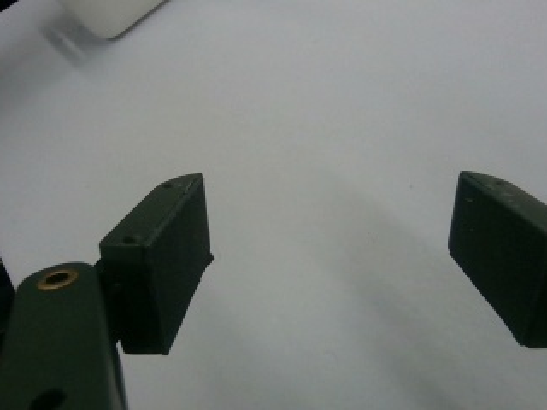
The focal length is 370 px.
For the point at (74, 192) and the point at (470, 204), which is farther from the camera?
the point at (74, 192)

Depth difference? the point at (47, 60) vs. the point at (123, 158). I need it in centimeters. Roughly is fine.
11 centimetres

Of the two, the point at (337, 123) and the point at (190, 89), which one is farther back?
the point at (190, 89)

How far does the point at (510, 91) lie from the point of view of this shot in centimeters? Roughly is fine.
19 centimetres

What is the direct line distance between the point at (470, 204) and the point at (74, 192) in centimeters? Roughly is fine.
25 centimetres

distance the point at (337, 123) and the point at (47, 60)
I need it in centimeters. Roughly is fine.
31 centimetres

